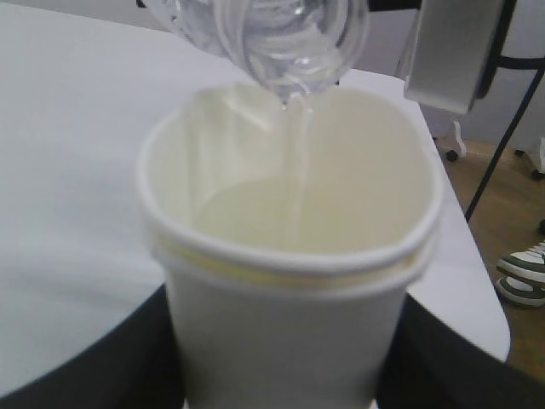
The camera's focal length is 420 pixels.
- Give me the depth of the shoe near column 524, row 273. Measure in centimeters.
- 115 centimeters
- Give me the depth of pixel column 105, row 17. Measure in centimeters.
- 53 centimeters
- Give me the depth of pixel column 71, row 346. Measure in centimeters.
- 17 centimeters
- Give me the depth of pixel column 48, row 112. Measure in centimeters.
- 32 centimeters
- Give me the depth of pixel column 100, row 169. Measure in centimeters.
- 27 centimeters
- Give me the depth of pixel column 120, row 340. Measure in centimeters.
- 8 centimeters
